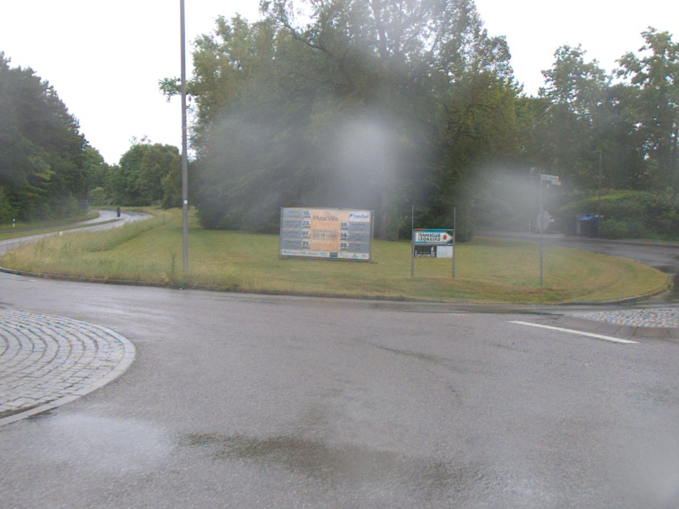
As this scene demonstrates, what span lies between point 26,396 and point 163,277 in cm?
1729

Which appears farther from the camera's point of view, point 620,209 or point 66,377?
point 620,209

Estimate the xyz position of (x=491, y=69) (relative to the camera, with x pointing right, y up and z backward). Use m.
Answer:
(9.01, 10.49, -55.27)

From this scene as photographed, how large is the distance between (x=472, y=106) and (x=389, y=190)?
23.0 feet

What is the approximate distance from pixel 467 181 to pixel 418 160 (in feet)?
11.6

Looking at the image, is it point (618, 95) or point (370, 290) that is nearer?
point (370, 290)

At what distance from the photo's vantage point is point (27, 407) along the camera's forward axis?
7566 mm

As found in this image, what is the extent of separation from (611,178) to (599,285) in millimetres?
52926

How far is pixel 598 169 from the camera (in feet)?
267

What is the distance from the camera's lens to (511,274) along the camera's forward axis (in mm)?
30711

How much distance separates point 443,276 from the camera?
2826 cm

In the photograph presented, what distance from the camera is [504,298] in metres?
24.7

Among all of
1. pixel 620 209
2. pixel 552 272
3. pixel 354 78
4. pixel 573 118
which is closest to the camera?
pixel 552 272

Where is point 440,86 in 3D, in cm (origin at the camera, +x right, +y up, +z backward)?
(718, 1132, -6566)

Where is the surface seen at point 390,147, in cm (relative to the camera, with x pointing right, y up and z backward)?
(317, 641, -5805)

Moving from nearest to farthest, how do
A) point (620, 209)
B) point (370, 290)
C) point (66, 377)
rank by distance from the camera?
point (66, 377)
point (370, 290)
point (620, 209)

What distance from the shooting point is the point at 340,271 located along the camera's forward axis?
2924 centimetres

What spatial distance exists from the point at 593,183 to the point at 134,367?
6691 cm

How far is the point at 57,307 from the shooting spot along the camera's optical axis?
1684 cm

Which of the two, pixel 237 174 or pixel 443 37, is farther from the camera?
pixel 237 174

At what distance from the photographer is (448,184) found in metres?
60.8

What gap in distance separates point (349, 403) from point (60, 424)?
8.77ft

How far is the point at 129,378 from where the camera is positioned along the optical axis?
9.30m
